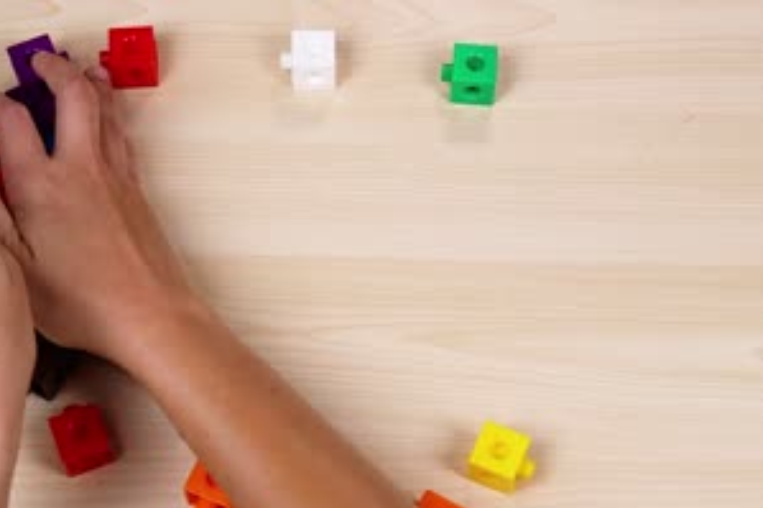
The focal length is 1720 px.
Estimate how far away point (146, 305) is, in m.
0.553
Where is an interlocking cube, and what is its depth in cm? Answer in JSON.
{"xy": [82, 440], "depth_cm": 55.1}
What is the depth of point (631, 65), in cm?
63.8
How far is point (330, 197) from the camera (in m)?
0.604
